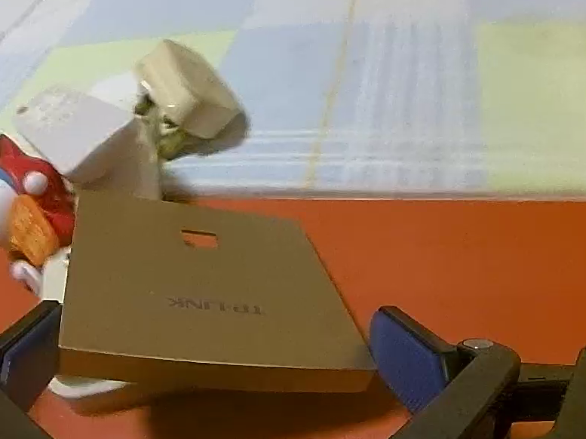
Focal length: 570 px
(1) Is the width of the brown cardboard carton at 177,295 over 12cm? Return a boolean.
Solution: False
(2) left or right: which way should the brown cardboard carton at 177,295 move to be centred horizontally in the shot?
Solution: Right
